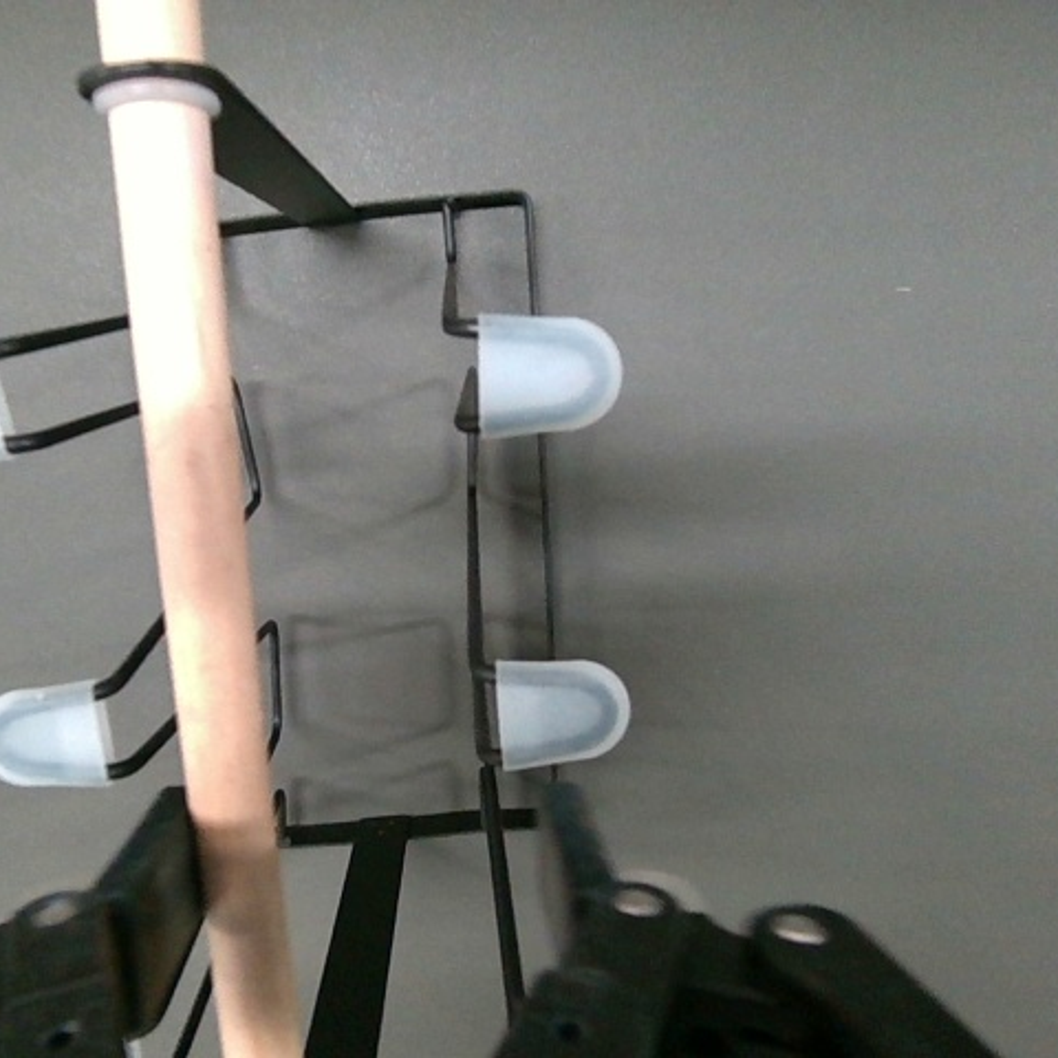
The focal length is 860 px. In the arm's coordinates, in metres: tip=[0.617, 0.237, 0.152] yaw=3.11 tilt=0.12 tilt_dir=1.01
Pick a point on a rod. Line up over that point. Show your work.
Rod: at (203, 552)
Where the gripper would land: (424, 628)
Gap right in the image ~ -0.020 m
Gap up in the image ~ 0.066 m
Image right, in the arm's axes = (cos(yaw), sin(yaw)) = (cos(3.11), sin(3.11)) = (-1.000, 0.032)
Image up, in the arm's axes = (-sin(yaw), cos(yaw)) = (-0.032, -1.000)
Move = gap right * image right + gap up * image up = -0.020 * (-1.000, 0.032) + 0.066 * (-0.032, -1.000) = (0.018, -0.067) m
Target = tip + move = (0.617, 0.237) + (0.018, -0.067) = (0.635, 0.170) m
Length of the move = sqrt(0.018**2 + (-0.067)**2) = 0.069 m
Lined up to begin with (within 0.02 m)? 0.069 >= 0.02, so no
